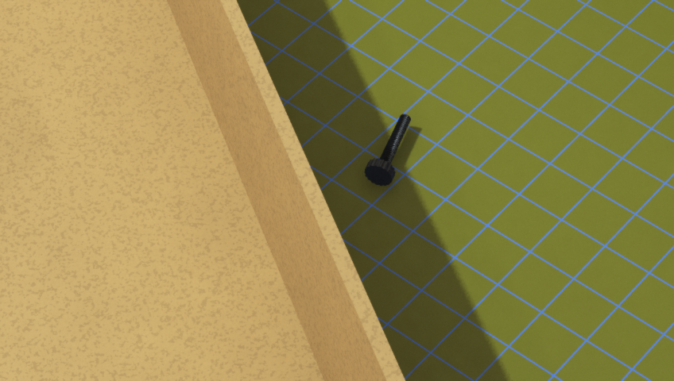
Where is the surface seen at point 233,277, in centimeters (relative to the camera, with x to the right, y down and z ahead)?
(-3.2, 2.7, 64.4)

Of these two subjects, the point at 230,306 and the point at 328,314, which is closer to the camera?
the point at 328,314

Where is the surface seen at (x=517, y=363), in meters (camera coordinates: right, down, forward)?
(0.055, 0.053, 0.625)

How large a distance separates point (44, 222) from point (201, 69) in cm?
7.6

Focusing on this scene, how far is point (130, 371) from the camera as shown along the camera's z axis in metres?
0.62

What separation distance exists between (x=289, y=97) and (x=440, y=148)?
5.5 cm

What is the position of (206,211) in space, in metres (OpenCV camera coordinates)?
(-0.042, 0.007, 0.661)

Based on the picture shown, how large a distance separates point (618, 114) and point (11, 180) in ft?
0.66

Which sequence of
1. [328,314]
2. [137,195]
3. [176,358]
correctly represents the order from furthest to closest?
[137,195], [176,358], [328,314]

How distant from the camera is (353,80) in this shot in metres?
0.70

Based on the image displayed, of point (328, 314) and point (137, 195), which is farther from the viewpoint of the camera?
point (137, 195)

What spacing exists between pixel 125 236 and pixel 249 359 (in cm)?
6.3

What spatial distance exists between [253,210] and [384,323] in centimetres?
5.9

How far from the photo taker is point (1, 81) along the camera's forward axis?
699 millimetres

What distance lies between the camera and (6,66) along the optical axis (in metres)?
0.70

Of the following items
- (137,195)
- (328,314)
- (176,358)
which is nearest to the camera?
(328,314)

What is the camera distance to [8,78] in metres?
0.70

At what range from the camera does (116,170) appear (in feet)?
2.21

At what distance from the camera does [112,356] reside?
0.62 m

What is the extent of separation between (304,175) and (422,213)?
0.10m

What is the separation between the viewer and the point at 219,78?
0.66 metres

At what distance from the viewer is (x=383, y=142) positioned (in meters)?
0.68
